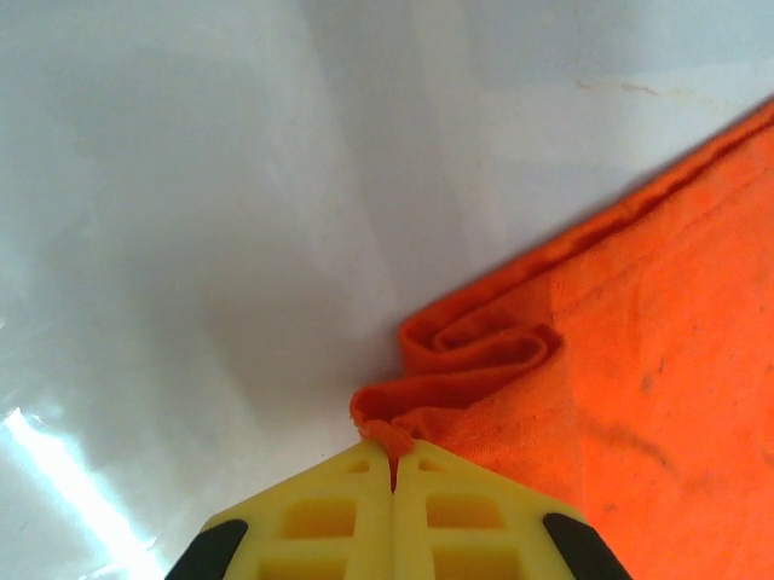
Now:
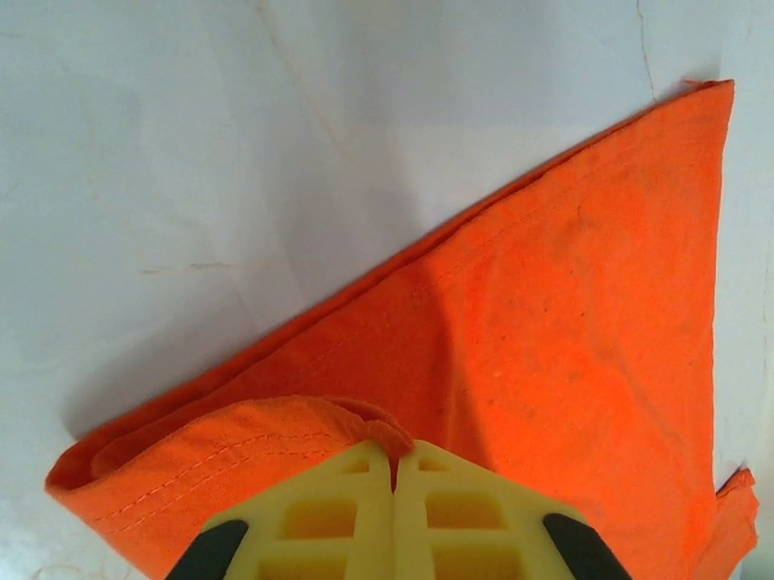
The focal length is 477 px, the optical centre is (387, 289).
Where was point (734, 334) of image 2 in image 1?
out of view
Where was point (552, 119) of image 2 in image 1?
out of view
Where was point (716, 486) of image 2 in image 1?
out of view
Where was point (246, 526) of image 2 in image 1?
on the gripper
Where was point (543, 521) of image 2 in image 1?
on the gripper
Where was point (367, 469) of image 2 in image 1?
on the gripper
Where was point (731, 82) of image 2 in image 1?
out of view
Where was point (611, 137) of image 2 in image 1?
out of view
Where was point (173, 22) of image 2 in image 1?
out of view
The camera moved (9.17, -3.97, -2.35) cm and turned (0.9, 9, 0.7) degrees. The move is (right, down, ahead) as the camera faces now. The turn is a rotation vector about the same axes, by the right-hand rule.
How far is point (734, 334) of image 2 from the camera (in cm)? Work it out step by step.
In image 1: out of view, so can't triangulate
Estimated depth: about 35.6 cm
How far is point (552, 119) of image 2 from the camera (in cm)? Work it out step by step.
In image 1: out of view, so can't triangulate
Estimated depth: about 19.7 cm
